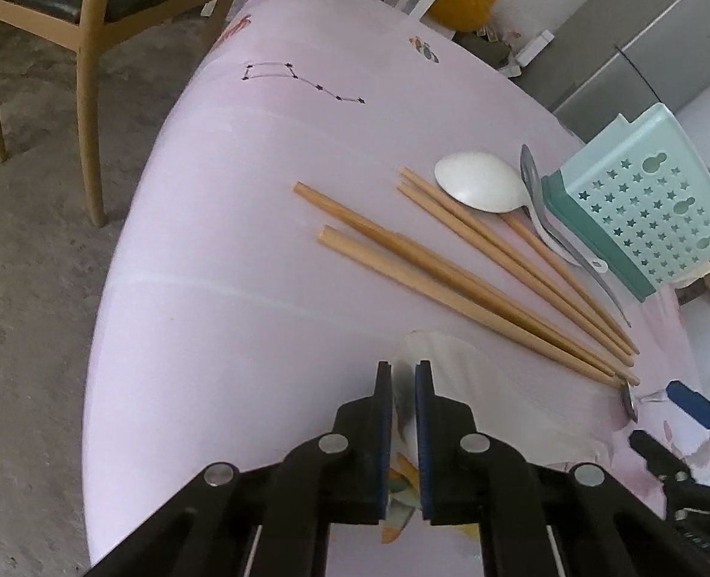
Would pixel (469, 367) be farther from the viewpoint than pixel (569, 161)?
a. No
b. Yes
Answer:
a. No
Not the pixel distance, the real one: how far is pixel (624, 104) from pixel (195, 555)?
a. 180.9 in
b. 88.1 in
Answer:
b. 88.1 in
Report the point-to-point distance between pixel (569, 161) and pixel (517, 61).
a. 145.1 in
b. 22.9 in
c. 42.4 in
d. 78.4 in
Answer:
d. 78.4 in
